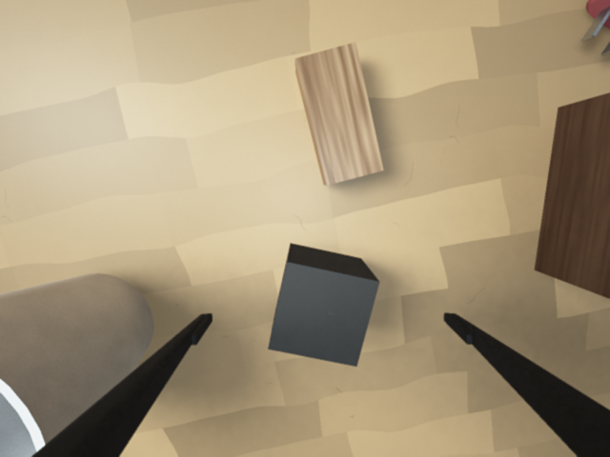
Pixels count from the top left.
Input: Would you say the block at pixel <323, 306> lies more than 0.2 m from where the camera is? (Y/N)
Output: N
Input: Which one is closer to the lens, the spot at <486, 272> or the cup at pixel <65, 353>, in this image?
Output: The cup at pixel <65, 353> is the nearer one.
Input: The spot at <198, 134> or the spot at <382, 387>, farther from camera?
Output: The spot at <382, 387>, I'd say.
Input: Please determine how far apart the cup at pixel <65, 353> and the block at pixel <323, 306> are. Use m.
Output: Roughly 0.097 m.
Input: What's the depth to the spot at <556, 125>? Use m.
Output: Depth: 0.164 m.
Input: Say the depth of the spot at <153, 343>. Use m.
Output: It's roughly 0.181 m from the lens.
